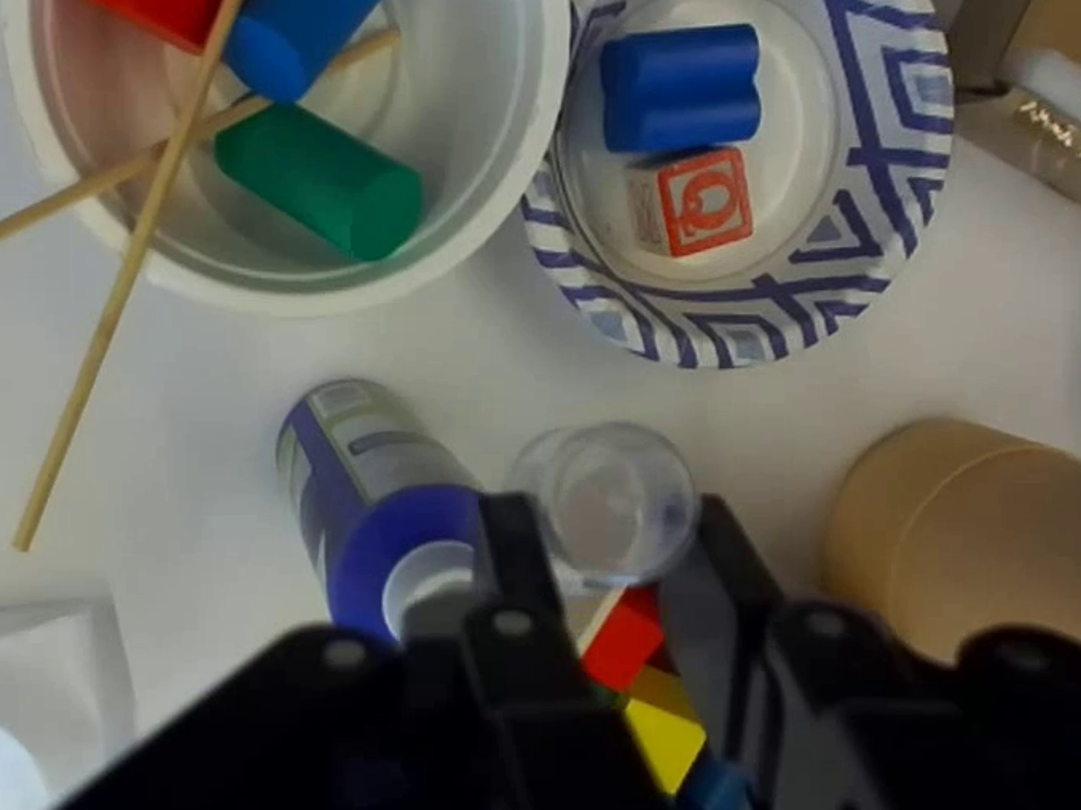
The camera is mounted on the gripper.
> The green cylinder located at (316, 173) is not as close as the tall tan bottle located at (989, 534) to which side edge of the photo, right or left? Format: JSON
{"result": "right"}
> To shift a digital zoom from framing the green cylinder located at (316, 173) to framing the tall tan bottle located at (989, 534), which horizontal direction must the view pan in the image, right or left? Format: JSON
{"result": "right"}
